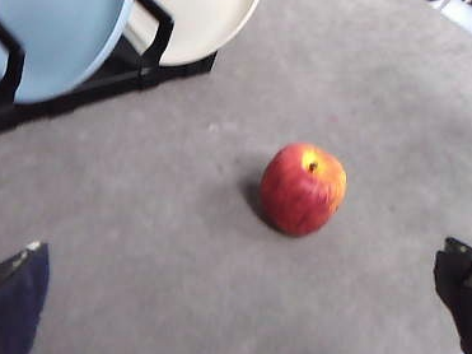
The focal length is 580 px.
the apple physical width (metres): 0.067
